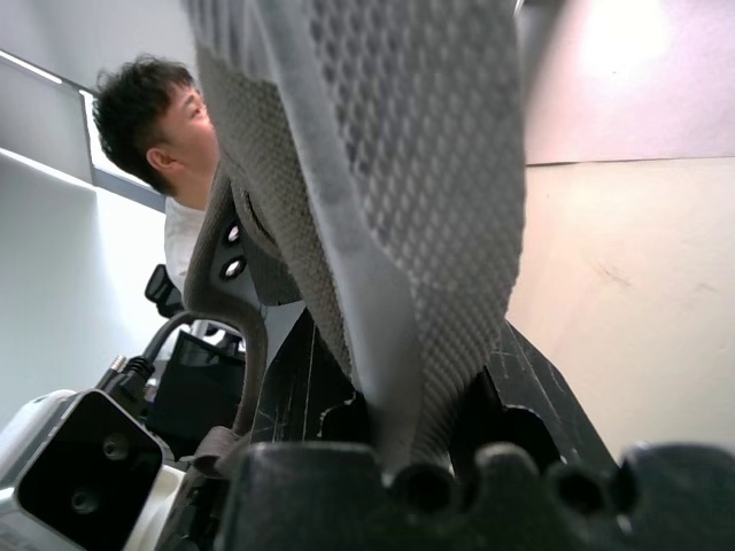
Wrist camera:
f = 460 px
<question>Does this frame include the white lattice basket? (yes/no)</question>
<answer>no</answer>
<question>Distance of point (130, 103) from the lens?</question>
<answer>About 85.4cm from the camera.</answer>
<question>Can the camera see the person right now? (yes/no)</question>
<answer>yes</answer>
